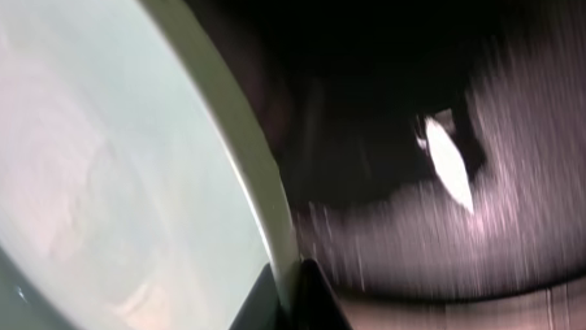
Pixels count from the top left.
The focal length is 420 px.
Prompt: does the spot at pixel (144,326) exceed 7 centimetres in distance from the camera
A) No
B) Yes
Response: B

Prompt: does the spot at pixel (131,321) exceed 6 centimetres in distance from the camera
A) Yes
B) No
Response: A

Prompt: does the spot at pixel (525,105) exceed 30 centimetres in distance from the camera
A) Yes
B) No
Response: B

